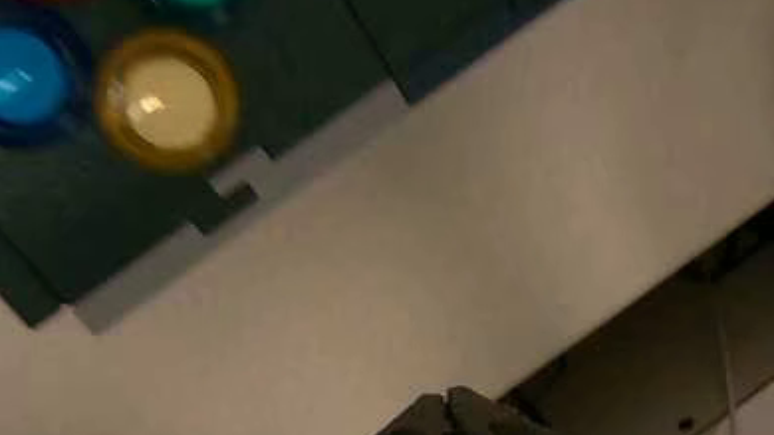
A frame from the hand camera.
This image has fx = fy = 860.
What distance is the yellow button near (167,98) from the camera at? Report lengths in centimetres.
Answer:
20.2 centimetres
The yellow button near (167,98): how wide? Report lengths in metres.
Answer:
0.033 metres
